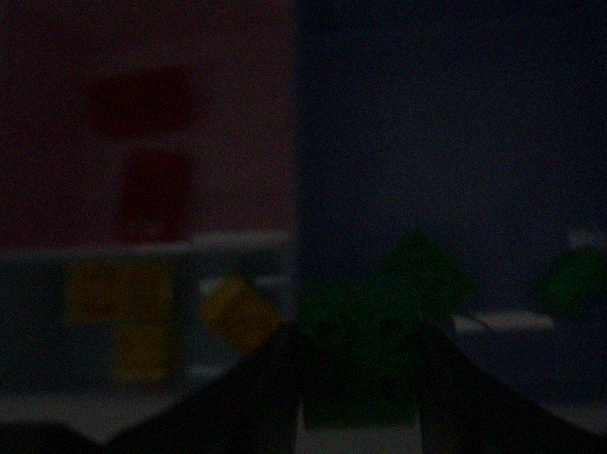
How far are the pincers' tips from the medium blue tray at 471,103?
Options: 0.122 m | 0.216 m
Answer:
0.216 m
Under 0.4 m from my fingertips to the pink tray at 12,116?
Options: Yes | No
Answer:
Yes
